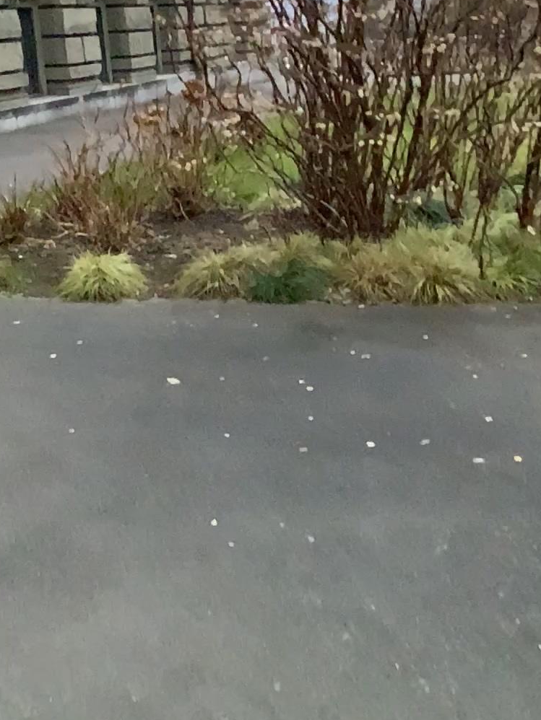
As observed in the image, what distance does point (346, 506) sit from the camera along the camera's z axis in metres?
3.73

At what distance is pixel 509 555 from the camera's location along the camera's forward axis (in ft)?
11.0

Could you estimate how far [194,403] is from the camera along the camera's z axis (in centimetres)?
470

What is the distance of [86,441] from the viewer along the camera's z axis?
4.34m

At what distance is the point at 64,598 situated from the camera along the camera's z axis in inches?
127

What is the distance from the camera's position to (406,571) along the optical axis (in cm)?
329

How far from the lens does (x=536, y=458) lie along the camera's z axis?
4057 mm

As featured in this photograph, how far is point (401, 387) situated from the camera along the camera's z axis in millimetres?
4815

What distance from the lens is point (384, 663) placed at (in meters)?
2.85
